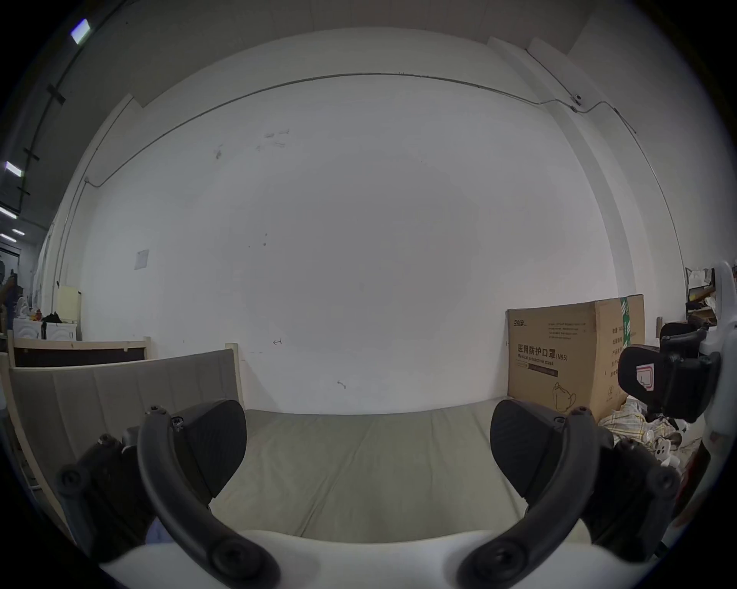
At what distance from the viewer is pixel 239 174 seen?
1.204 m

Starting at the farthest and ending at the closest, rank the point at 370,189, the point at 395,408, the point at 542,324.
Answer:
1. the point at 370,189
2. the point at 395,408
3. the point at 542,324

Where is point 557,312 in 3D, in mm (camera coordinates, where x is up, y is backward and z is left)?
(-70, -676, -774)

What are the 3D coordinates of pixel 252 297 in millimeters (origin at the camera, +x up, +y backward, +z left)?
(-12, -1099, 645)

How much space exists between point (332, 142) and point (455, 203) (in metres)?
0.888

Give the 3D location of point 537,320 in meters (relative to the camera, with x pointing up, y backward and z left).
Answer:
(-0.114, -0.818, -0.783)

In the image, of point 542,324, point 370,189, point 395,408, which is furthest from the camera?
point 370,189

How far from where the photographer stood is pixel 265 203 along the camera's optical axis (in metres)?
1.167

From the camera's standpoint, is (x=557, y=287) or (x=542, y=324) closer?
(x=542, y=324)

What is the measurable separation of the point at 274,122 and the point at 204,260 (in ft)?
3.929

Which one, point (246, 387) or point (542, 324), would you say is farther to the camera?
point (246, 387)

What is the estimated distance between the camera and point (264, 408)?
1022 millimetres

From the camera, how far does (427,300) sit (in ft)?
3.533

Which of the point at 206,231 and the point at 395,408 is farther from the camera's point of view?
the point at 206,231

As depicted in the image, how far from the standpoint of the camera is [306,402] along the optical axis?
1.027m

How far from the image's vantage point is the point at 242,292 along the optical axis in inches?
43.48

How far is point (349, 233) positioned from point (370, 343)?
57.9 centimetres

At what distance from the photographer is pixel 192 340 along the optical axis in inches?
42.28

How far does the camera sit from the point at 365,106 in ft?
4.100

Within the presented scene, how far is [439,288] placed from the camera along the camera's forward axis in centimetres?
108.2

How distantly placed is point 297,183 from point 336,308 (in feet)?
2.631

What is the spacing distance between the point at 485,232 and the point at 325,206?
92.4 centimetres

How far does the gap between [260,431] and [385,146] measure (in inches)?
67.84
